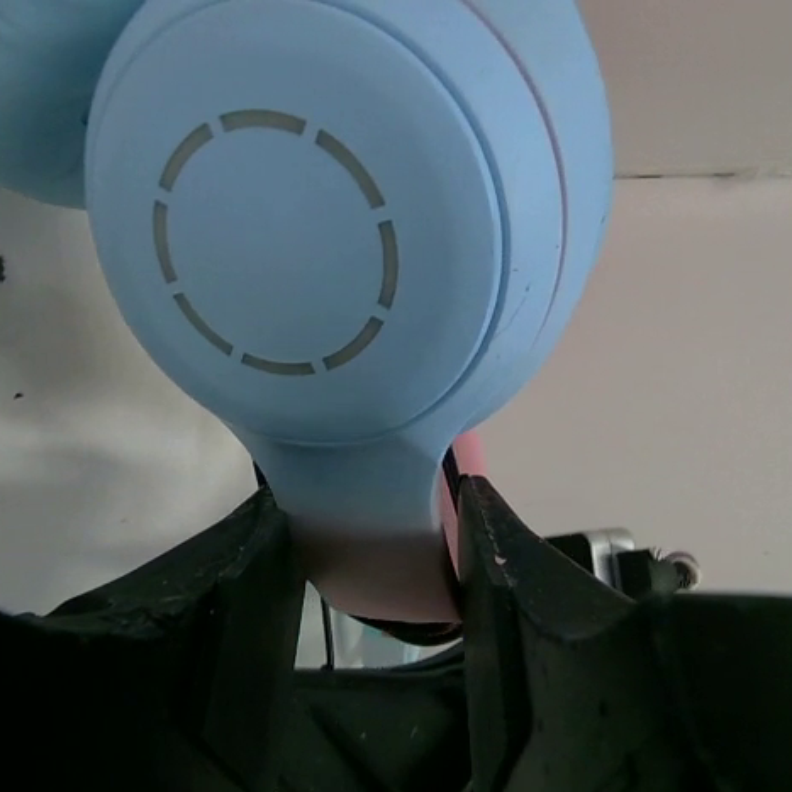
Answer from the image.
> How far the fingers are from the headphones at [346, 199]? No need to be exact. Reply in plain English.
About 0.08 m straight-line.
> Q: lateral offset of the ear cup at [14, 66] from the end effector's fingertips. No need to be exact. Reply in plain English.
Just about 0.05 m to the left.
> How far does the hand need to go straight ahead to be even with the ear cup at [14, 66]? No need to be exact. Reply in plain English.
I'd say 0.02 m.
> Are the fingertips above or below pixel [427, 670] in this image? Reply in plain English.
The fingertips appear above pixel [427, 670] in the image.
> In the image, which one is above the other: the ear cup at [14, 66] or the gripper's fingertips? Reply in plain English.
In the image, the ear cup at [14, 66] is above the gripper's fingertips.
